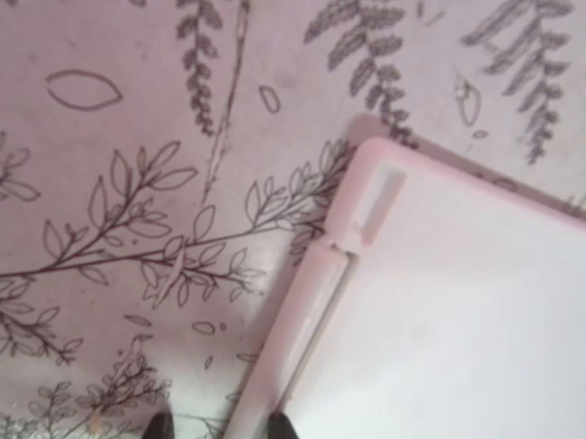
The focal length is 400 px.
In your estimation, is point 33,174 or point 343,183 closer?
point 33,174

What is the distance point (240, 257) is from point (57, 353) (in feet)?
0.133

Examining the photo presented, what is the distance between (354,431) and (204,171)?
0.081 m

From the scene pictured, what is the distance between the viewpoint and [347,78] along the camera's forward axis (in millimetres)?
69

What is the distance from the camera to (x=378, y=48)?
69mm

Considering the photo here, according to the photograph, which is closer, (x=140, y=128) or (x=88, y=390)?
(x=140, y=128)

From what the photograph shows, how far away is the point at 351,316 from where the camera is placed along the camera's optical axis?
3.66 inches

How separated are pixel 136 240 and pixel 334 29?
0.048 metres

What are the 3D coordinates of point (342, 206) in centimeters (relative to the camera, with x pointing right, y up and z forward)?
(0.9, 0.2, 8.0)

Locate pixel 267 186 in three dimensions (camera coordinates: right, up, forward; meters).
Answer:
(-0.005, 0.006, 0.073)

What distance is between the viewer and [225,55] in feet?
0.199

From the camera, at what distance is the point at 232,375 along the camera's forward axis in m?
0.093

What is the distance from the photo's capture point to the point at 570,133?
0.093 metres

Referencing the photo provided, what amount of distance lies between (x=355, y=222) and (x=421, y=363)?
0.047 meters

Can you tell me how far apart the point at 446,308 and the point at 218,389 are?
5.6 cm

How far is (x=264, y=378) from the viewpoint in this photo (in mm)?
93

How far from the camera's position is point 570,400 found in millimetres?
138

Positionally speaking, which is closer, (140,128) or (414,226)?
(140,128)

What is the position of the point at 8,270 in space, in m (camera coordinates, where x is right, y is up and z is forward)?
(-0.050, -0.008, 0.063)

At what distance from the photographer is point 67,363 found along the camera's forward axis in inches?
3.01

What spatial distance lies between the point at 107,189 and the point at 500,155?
0.077 metres
